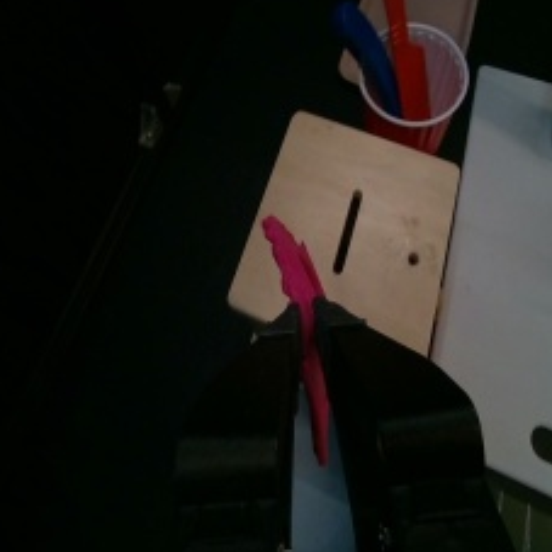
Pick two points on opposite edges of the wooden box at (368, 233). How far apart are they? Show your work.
True size ≈ 15.5 cm
Opposite edges: (258, 211), (446, 250)
Apparent size = √((446 - 258)² + (250 - 211)²) = 192 px
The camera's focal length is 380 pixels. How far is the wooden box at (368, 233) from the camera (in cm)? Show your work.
Depth = focal length × true size / apparent size = 380 × 15.5 / 192 = 30.7 cm
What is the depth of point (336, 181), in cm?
32.6
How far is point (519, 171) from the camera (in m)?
0.436
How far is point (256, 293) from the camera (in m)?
0.299
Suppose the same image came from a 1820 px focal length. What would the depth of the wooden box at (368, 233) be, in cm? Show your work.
Depth = focal length × true size / apparent size = 1820 × 15.5 / 192 = 146.9 cm
